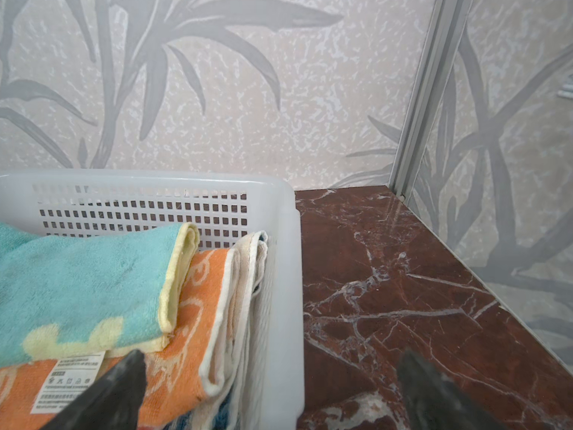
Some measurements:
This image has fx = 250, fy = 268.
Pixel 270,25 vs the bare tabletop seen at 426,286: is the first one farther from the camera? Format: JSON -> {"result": true}
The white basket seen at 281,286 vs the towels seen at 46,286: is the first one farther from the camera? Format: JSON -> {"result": false}
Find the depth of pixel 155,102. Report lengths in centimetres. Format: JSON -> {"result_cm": 39.6}
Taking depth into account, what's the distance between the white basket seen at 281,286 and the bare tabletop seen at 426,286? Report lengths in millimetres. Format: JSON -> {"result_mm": 219}
